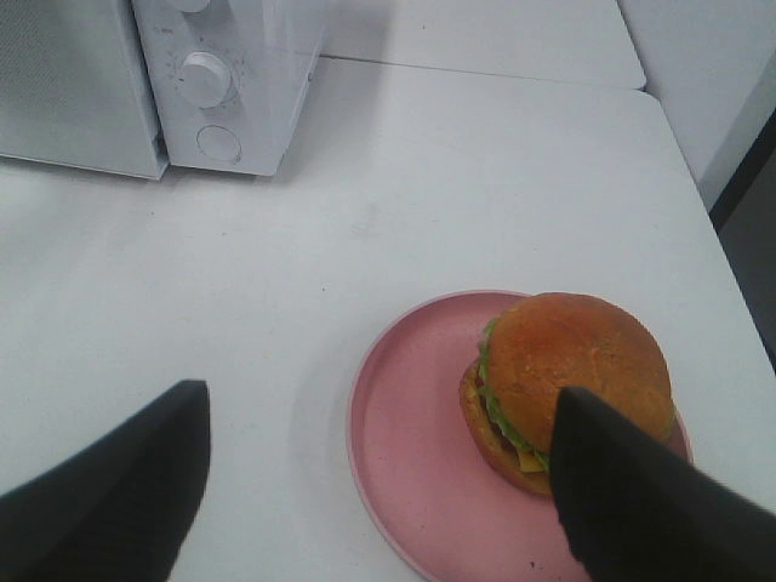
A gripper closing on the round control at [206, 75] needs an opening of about 3.6 cm.
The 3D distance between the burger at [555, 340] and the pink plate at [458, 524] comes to 11.9 cm.
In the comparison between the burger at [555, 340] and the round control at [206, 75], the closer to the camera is the burger.
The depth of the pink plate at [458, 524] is 34.3 cm.
